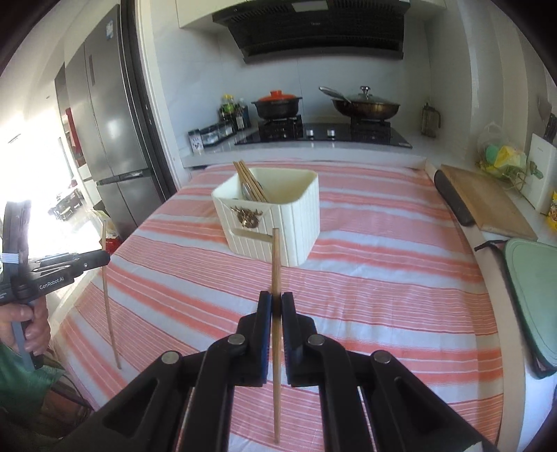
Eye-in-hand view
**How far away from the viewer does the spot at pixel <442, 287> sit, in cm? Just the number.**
27.0

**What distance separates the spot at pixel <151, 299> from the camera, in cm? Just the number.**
34.3

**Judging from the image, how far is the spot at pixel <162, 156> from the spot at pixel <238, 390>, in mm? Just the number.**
960

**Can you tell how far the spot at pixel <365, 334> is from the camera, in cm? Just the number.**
24.9

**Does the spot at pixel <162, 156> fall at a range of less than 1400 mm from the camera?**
yes

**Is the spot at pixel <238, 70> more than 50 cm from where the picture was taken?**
yes

